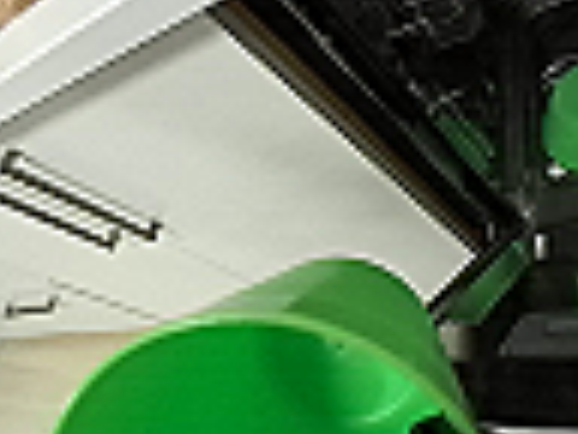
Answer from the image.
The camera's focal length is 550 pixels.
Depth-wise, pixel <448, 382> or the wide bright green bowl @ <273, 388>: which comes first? pixel <448, 382>
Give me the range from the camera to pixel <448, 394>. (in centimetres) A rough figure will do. 11
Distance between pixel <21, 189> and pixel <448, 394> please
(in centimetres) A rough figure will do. 90
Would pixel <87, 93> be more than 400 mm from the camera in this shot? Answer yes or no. yes
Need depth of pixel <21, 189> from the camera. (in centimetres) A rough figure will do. 89
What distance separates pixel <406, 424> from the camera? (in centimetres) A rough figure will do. 16
